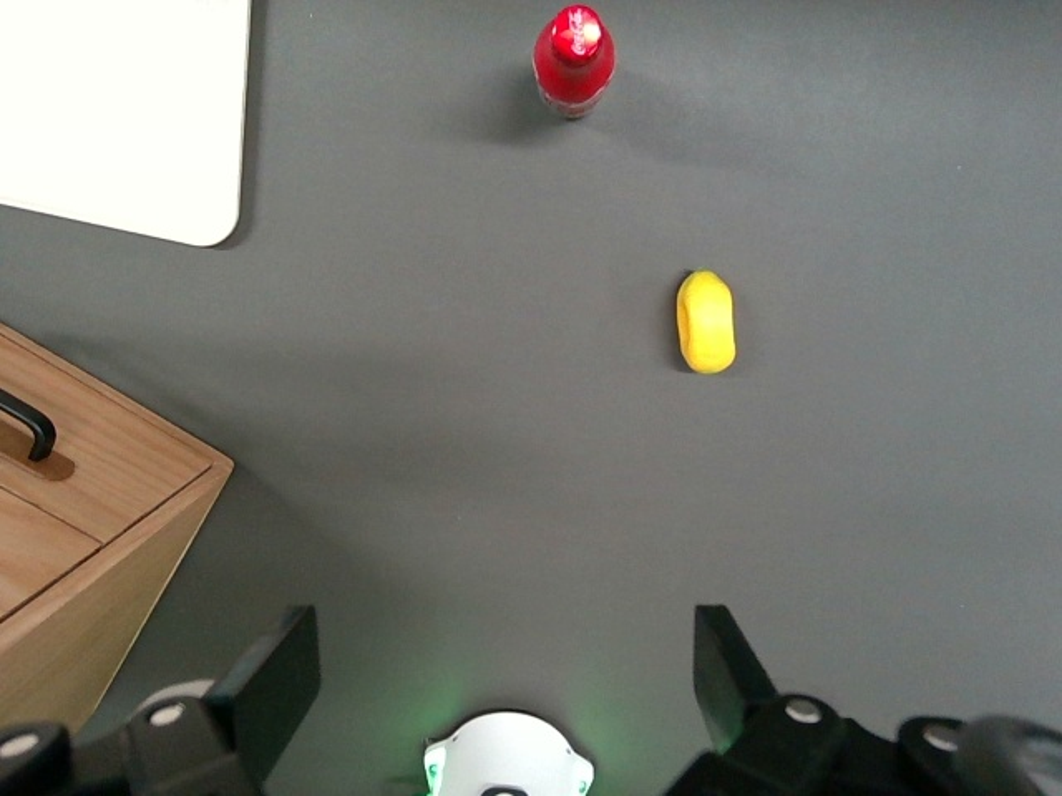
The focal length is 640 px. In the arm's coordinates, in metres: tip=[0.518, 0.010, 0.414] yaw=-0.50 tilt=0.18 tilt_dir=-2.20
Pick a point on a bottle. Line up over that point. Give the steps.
Bottle: pixel (573, 48)
Spot straight below the gripper: (539, 316)
Offset right in the image ≈ 0.026 m
Offset up in the image ≈ 0.172 m
Image right, in the arm's axes = (cos(yaw), sin(yaw)) = (cos(-0.50), sin(-0.50)) = (0.878, -0.479)
Image up, in the arm's axes = (-sin(yaw), cos(yaw)) = (0.479, 0.878)
Move = offset right × image right + offset up × image up = 0.026 × (0.878, -0.479) + 0.172 × (0.479, 0.878) = (0.105, 0.139) m
New position = tip + move = (0.518, 0.010) + (0.105, 0.139) = (0.623, 0.149) m
Length of the move = √(0.105² + 0.139²) = 0.174 m
Lined up already (within 0.02 m)? 0.174 ≥ 0.02, so no
